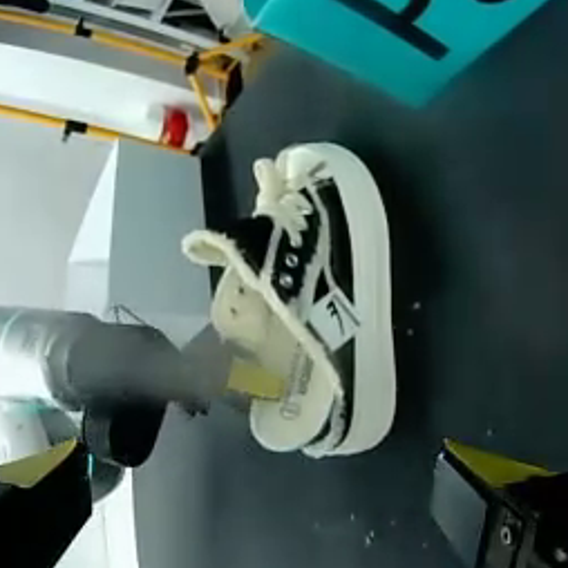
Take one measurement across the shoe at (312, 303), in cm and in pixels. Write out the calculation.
True size ~ 23.6 cm
Edge pixels: (258, 161), (367, 448)
Size in pixels = sqrt((367 - 258)**2 + (448 - 161)**2) = 307 px
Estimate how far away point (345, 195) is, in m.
0.355
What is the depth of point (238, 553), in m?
0.473
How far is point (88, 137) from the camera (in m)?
2.036
